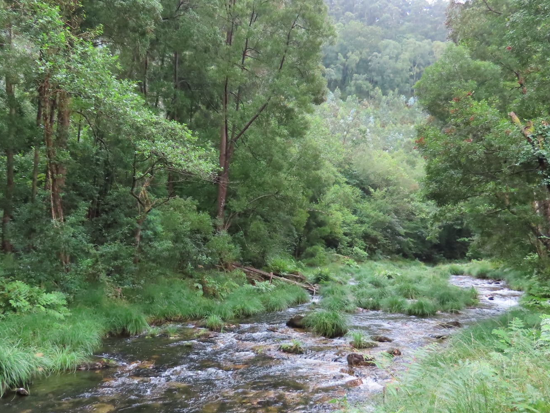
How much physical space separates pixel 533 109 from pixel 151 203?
1115cm

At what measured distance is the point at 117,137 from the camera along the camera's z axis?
11.3 m

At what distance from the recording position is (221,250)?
14584 millimetres

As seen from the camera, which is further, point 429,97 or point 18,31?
point 429,97

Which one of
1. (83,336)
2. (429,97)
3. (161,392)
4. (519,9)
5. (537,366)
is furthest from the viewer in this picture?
(429,97)

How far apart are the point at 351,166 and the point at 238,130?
933 inches

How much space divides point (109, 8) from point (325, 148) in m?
19.5

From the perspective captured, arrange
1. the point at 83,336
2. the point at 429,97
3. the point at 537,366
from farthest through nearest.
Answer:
1. the point at 429,97
2. the point at 83,336
3. the point at 537,366

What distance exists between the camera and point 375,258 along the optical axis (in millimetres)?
34176

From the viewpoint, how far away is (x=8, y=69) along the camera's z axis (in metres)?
8.41

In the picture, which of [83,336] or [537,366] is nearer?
[537,366]

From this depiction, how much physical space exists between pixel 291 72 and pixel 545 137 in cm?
1047

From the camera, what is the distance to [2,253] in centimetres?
1076

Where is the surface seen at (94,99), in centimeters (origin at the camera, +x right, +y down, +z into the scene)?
(-425, -249, 910)

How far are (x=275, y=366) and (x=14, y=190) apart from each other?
11.1 meters

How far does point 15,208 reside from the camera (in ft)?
37.1

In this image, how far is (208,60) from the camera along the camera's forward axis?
16.6m

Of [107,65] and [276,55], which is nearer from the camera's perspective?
[107,65]

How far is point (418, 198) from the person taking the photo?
13817 mm

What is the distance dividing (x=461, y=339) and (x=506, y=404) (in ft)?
15.7

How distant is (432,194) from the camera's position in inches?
475

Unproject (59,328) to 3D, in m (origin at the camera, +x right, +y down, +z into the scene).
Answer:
(-4.33, 2.46, 7.54)

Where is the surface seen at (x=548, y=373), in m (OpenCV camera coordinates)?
(2.23, 1.38, 3.30)
